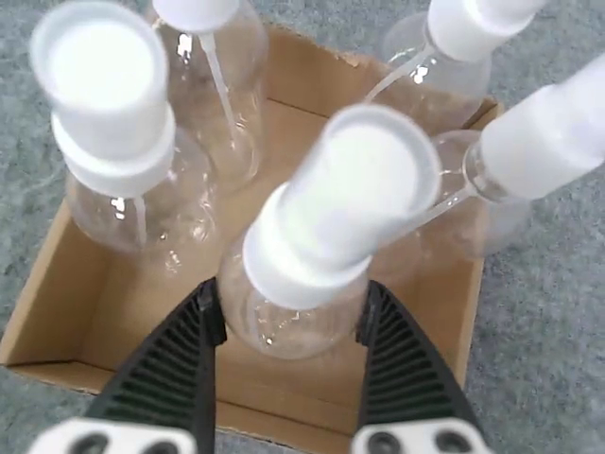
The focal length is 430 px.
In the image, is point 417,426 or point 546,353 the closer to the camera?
point 417,426

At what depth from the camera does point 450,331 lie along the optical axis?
0.17 metres

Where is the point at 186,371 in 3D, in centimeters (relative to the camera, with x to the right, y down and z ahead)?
(-2.8, 3.2, 9.6)

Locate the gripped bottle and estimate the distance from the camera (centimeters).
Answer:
(285,326), 11.4 centimeters

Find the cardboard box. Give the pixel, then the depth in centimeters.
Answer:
(57,345), 18.5 centimeters

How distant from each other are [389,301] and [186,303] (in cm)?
5.7

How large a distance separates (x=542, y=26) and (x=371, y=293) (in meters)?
0.24

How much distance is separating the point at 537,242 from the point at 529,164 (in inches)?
4.92

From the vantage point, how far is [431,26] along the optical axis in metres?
0.14

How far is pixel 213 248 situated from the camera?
0.715ft

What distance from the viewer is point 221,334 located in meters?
0.12

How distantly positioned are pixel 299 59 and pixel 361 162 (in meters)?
0.16

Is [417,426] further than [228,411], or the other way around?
[228,411]

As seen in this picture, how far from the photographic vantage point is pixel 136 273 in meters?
0.21

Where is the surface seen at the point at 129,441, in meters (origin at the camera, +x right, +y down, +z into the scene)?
(-0.031, 0.036, 0.073)

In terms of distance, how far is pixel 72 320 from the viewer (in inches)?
7.52

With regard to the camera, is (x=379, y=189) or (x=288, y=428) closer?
(x=379, y=189)

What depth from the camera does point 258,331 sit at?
0.12 metres

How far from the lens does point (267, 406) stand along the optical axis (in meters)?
0.20
